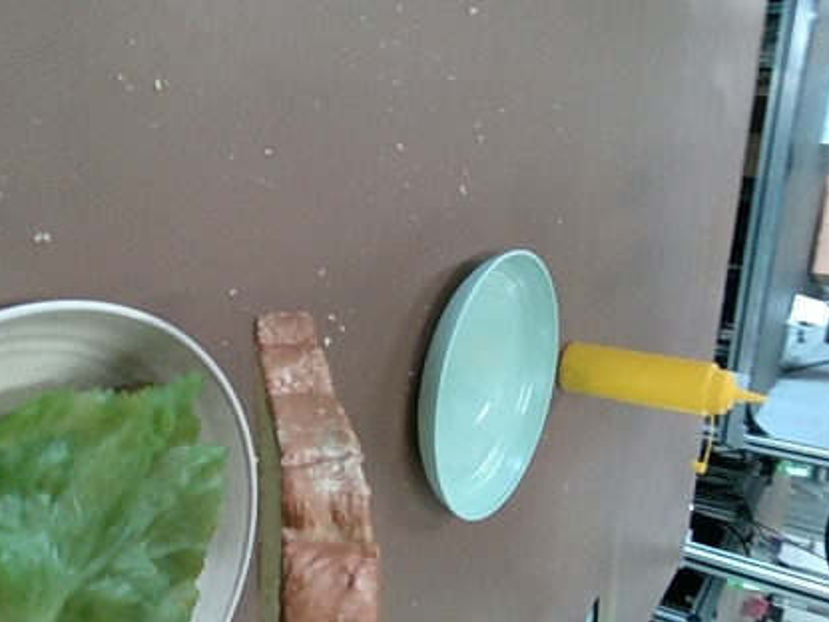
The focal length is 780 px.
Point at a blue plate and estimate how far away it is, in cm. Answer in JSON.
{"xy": [493, 347], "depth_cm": 60.0}
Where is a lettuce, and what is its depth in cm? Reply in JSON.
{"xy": [78, 517], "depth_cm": 27.0}
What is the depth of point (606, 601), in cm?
114.5
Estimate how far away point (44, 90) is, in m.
0.264
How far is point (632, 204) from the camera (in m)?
0.868
